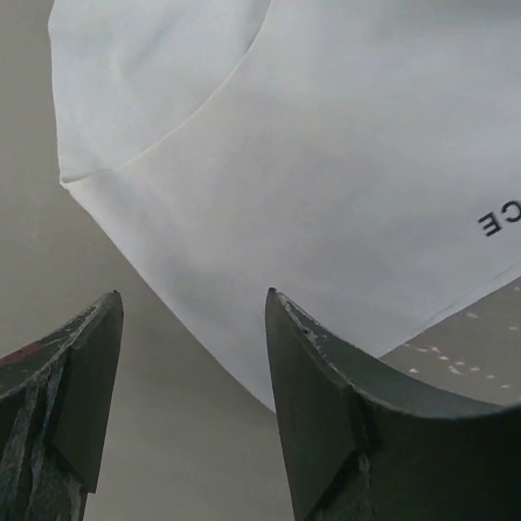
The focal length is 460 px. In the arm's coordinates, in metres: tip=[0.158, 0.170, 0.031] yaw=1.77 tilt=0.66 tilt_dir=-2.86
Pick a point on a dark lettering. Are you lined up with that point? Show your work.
Dark lettering: at (488, 222)
Where the gripper would land if lowered vertically: (197, 285)
Gap right in the image: about 0.101 m
Gap up in the image: about 0.026 m
Image right, in the arm's axes = (cos(yaw), sin(yaw)) = (cos(1.77), sin(1.77)) = (-0.198, 0.980)
Image up, in the arm's axes = (-sin(yaw), cos(yaw)) = (-0.980, -0.198)
Move = gap right * image right + gap up * image up = 0.101 * (-0.198, 0.980) + 0.026 * (-0.980, -0.198) = (-0.045, 0.094) m
Target = tip + move = (0.158, 0.170) + (-0.045, 0.094) = (0.113, 0.264) m
Length of the move = sqrt((-0.045)^2 + 0.094^2) = 0.104 m
Lined up (within 0.02 m)? 0.104 >= 0.02, so no
